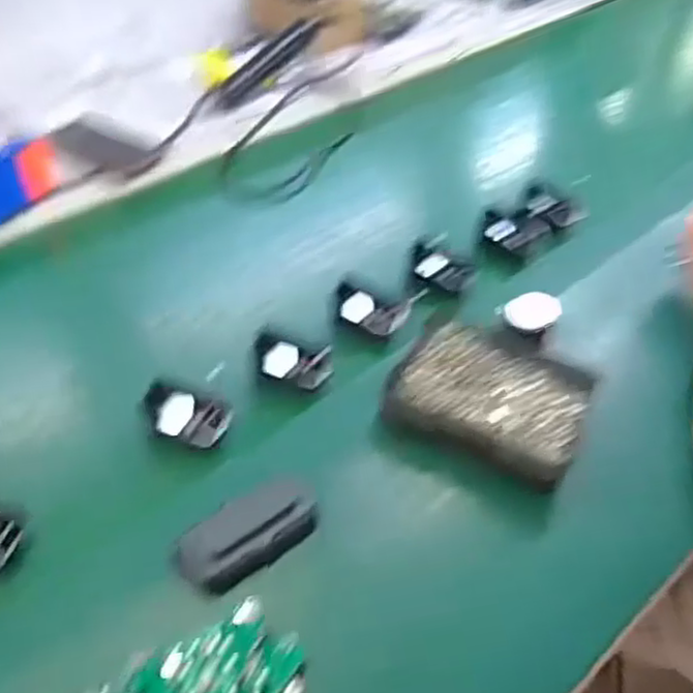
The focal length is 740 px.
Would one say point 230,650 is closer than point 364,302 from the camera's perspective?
Yes

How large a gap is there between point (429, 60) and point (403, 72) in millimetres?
50

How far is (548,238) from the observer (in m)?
0.867

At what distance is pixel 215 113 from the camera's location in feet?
3.297

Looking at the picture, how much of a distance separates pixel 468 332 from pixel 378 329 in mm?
94

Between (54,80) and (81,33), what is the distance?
0.072m

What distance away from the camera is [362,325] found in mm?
715

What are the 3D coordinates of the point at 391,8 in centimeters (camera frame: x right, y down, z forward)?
(7.3, -54.0, 121.0)

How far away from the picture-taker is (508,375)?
25.17 inches

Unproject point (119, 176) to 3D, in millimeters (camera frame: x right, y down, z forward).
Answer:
(-274, -204, 902)

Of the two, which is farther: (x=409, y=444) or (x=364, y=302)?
(x=364, y=302)

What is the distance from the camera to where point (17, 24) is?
97.0 centimetres

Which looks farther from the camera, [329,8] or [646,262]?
[329,8]

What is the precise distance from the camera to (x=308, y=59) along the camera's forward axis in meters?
1.087

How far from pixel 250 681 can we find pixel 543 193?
2.111 ft

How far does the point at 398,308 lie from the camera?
0.713 metres

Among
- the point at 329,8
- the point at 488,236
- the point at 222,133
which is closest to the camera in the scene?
the point at 488,236

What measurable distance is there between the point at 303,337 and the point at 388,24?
28.04 inches

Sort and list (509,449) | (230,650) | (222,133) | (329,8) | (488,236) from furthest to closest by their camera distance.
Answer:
(329,8)
(222,133)
(488,236)
(509,449)
(230,650)

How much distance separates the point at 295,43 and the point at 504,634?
0.853 metres

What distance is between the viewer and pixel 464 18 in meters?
1.197

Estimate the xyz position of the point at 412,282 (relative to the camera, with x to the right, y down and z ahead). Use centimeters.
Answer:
(6.8, -6.4, 76.0)

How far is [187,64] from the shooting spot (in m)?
1.098
